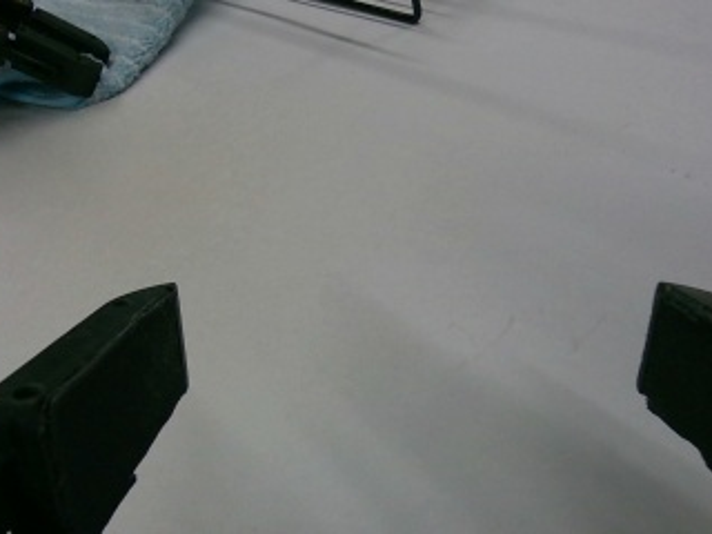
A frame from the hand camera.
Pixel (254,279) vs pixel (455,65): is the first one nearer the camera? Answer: yes
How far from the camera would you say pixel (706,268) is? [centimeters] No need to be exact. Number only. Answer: 14
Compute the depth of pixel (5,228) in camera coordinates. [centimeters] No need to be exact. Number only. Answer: 23
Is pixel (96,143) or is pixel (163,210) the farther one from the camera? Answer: pixel (96,143)
